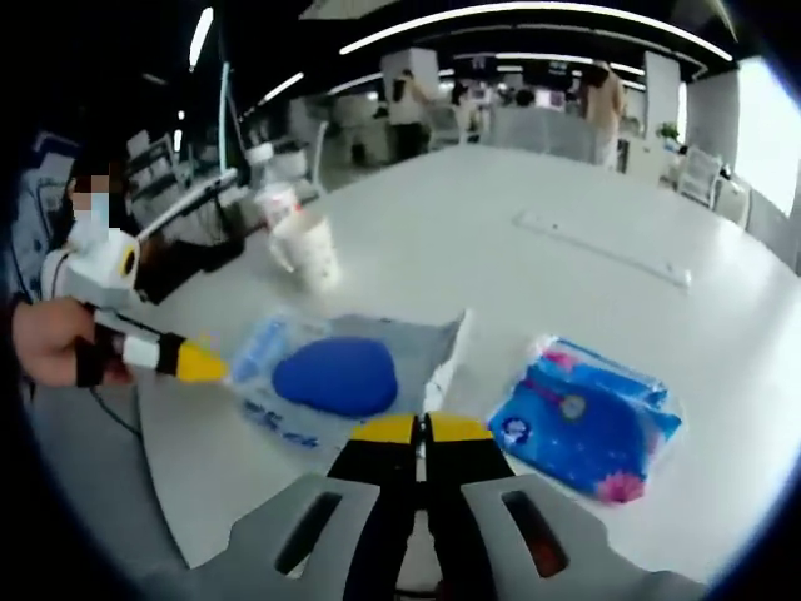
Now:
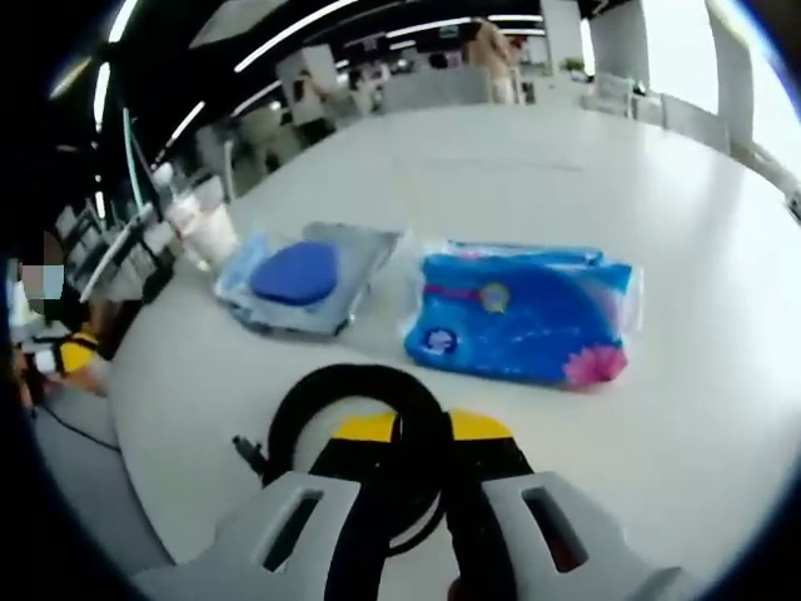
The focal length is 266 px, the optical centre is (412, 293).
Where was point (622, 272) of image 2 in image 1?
[673, 422]
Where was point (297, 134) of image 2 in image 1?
[389, 131]
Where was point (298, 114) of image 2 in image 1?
[394, 113]
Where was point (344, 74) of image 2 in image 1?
[446, 84]
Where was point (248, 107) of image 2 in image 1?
[346, 90]
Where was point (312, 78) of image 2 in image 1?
[414, 80]
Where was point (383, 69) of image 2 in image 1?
[486, 90]
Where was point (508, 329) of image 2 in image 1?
[572, 439]
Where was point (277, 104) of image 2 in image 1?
[374, 95]
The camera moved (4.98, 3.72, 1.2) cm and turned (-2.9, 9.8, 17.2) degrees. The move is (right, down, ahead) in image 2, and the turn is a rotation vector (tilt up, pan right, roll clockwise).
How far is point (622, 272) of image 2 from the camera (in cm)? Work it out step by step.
Match in image 1: (673, 422)
Lens distortion: too large to triangulate
Depth ≈ 11.4 cm
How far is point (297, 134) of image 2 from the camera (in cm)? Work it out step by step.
Match in image 1: (389, 131)
Lens distortion: too large to triangulate
Depth ≈ 273.0 cm
